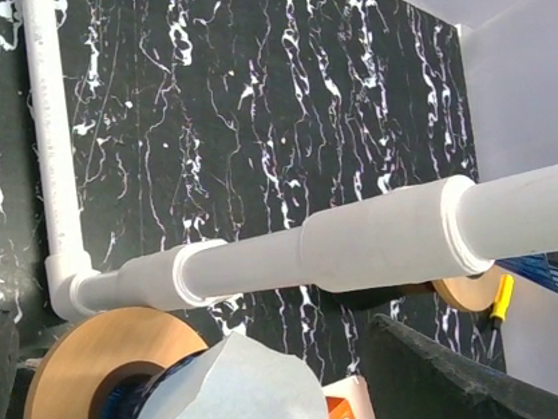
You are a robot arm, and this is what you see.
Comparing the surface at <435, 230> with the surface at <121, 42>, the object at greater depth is the surface at <121, 42>.
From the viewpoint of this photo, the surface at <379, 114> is 77.6 centimeters away.
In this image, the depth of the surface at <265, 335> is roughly 55.8 centimeters.
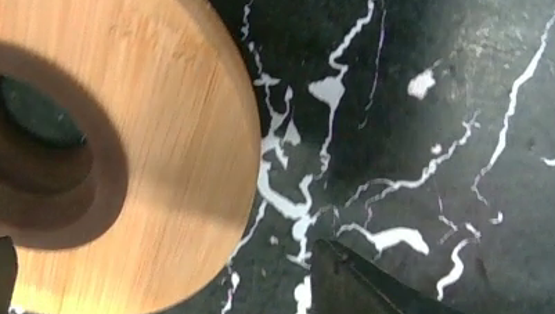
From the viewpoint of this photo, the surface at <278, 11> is 13.7 centimeters away.
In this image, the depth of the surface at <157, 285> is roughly 15.7 centimeters.
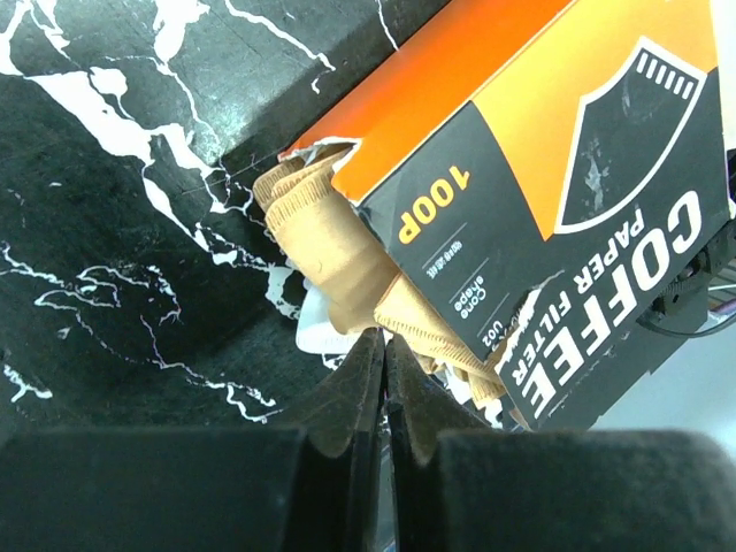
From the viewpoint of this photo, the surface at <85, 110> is 13.3 centimeters away.
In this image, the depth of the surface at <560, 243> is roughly 16.0 centimeters.
